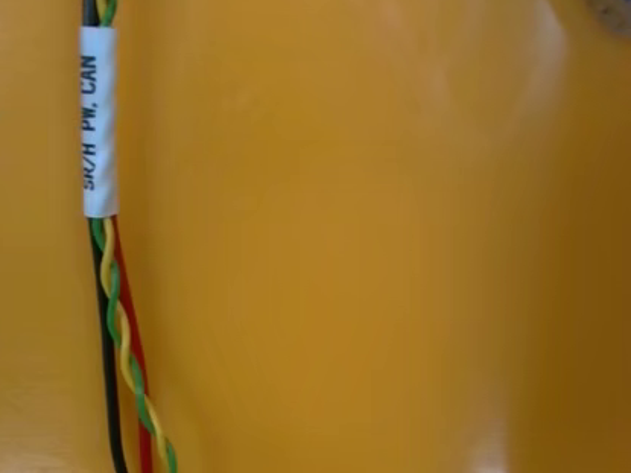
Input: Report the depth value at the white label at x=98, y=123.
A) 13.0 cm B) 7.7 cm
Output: B) 7.7 cm
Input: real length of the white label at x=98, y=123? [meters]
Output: 0.024 m.
